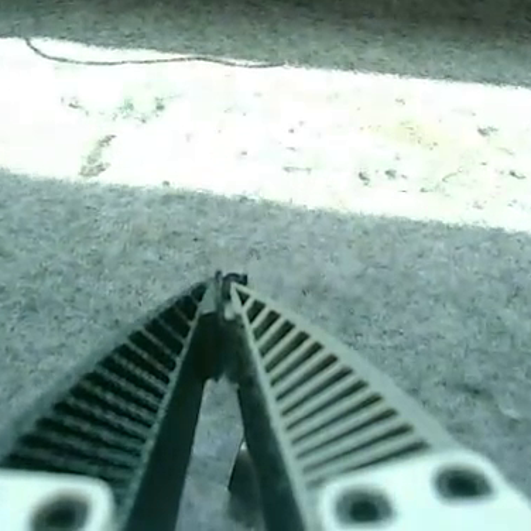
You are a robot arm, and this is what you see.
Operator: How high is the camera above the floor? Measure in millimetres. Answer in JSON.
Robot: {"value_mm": 200}
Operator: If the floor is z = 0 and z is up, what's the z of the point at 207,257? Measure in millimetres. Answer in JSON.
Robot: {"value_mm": 0}
